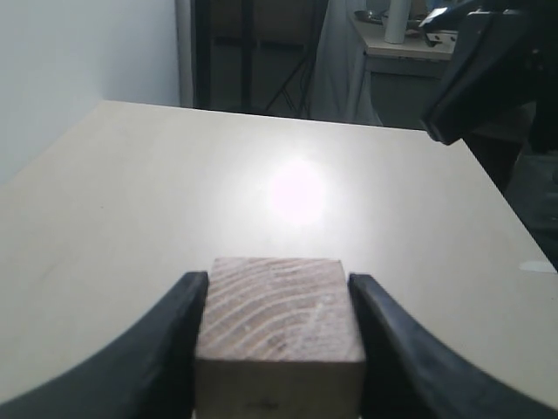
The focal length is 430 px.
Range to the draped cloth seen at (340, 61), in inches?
82 in.

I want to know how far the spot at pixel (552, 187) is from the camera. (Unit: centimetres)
176 cm.

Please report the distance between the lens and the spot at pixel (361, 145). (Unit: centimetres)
77 cm.

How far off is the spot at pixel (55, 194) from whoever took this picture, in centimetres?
57 cm.

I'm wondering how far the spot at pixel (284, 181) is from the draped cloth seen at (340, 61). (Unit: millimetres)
1592 mm.

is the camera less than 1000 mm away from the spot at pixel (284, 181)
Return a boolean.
True

